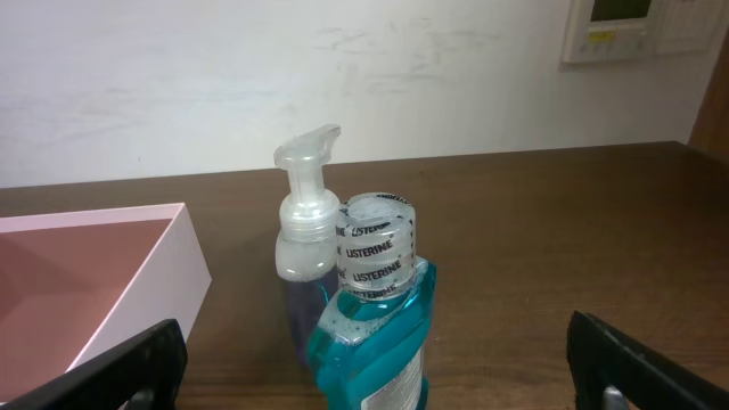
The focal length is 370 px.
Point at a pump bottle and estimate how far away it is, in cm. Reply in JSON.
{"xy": [304, 232], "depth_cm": 23.8}
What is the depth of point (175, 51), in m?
0.531
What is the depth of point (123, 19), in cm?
50.7
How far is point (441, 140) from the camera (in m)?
0.620
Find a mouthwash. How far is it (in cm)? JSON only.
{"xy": [376, 330], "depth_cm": 14.5}
